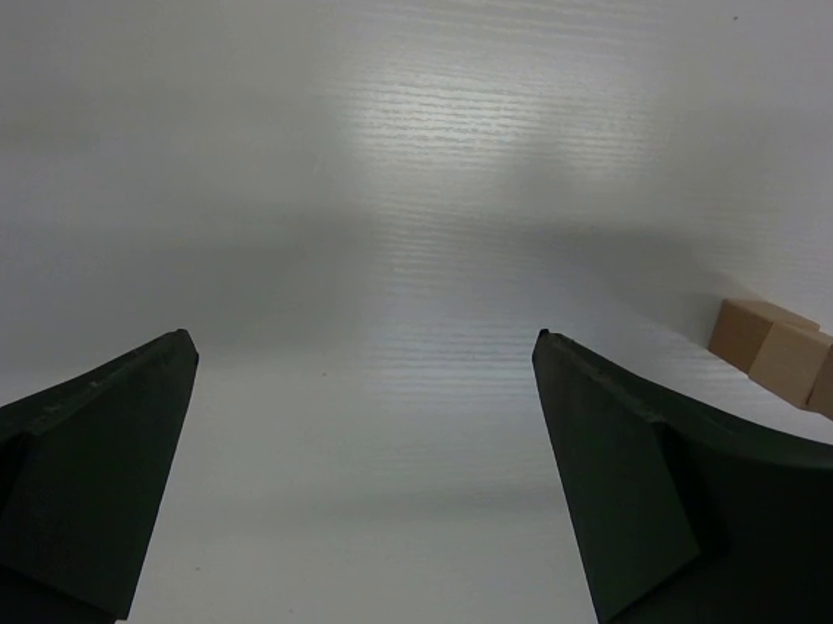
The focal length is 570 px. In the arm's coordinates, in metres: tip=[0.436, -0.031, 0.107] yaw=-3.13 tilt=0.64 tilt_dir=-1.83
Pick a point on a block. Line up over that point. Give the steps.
Block: pixel (743, 325)
Going straight down, the gripper lands at: (324, 261)
Offset right in the image ≈ 0.201 m
Offset up in the image ≈ -0.039 m
Image right, in the arm's axes = (cos(yaw), sin(yaw)) = (cos(-3.13), sin(-3.13)) = (-1.000, -0.012)
Image up, in the arm's axes = (-sin(yaw), cos(yaw)) = (0.012, -1.000)
Move = offset right * image right + offset up * image up = 0.201 * (-1.000, -0.012) + (-0.039) * (0.012, -1.000) = (-0.201, 0.037) m
New position = tip + move = (0.436, -0.031) + (-0.201, 0.037) = (0.235, 0.006) m
Distance to move = sqrt((-0.201)^2 + 0.037^2) = 0.204 m
Lined up before moving (within 0.02 m)? 0.204 >= 0.02, so no
